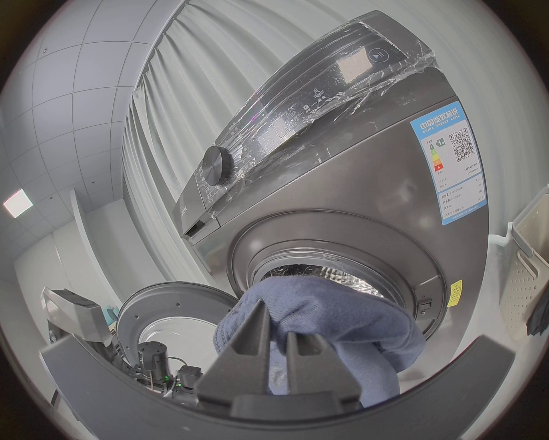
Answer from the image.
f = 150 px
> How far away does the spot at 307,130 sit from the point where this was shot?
Somewhere near 13 centimetres.
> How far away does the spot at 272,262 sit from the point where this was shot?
Somewhere near 25 centimetres.
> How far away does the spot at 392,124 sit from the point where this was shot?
Somewhere near 10 centimetres.
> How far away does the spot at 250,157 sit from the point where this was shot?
Somewhere near 18 centimetres.
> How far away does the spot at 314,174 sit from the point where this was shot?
Somewhere near 16 centimetres.
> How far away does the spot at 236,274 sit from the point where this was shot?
Somewhere near 35 centimetres.
